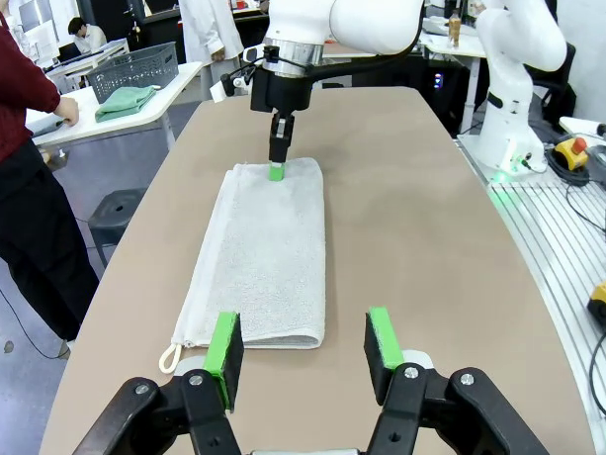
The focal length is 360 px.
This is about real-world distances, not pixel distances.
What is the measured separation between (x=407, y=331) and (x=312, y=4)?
1.432 ft

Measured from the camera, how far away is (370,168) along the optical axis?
0.613m

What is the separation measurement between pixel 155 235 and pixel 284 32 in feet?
1.172

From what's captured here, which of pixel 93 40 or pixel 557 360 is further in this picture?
pixel 93 40

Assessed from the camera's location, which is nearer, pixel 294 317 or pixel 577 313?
pixel 294 317

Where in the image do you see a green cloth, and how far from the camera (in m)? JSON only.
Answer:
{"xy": [127, 99], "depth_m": 0.952}

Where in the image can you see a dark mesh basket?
(136, 69)

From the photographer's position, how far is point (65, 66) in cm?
268.4

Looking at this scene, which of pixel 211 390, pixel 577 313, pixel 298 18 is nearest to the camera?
pixel 211 390

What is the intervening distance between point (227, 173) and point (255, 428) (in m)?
0.444

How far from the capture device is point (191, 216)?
0.551 m

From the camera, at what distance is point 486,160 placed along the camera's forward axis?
2.689 feet

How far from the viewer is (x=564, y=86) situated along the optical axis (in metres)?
2.054

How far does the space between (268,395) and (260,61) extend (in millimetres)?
444

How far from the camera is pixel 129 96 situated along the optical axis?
0.960 metres

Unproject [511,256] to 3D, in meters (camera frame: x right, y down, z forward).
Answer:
(0.285, 0.039, 0.432)

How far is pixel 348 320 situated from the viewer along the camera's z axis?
0.386 m

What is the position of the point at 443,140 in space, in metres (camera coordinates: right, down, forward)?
(0.284, -0.175, 0.674)

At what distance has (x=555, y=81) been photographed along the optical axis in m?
2.085
